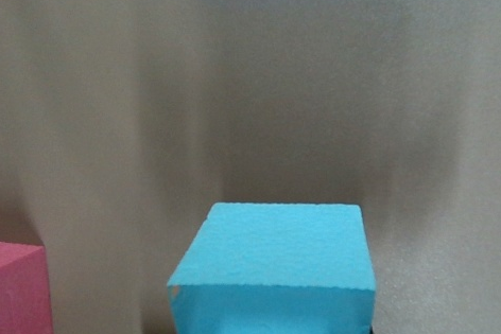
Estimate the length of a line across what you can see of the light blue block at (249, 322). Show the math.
Physical size: about 5.6 cm
Opposite edges: (175, 322), (370, 322)
Size in the image = 370 - 175 = 195 px
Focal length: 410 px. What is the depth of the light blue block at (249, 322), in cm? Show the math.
Depth = focal length * physical size / size in the image = 410 * 5.6 / 195 = 11.8 cm
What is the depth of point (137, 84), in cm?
19.5
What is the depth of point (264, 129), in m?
0.19
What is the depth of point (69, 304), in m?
0.23
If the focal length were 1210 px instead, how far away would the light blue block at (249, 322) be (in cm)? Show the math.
Depth = focal length * physical size / size in the image = 1210 * 5.6 / 195 = 34.7 cm
